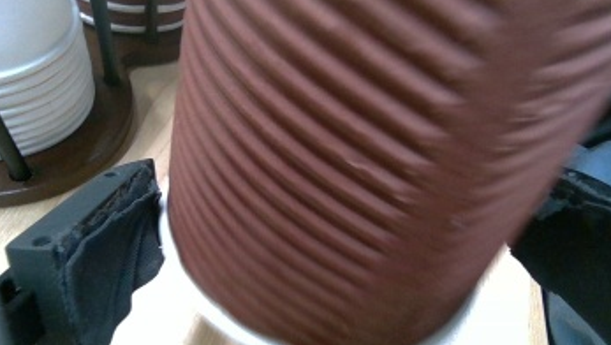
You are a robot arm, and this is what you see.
Input: camera to the point at (539,312) distance pls
Use millimetres. A rough figure will do.
Output: 210 mm
Input: Is the point at (23,190) more than 60 mm from where the picture was taken?
Output: yes
Input: From the camera, how far is the point at (106,254)? Use millimetres. A rough figure will do.
Output: 68 mm
Input: Okay, the point at (118,118) versus the point at (95,331): which one's closer to the camera?
Output: the point at (95,331)
Input: Can you tell how far the point at (71,342) is from the camera? Use millimetres. A rough figure will do.
Output: 62 mm
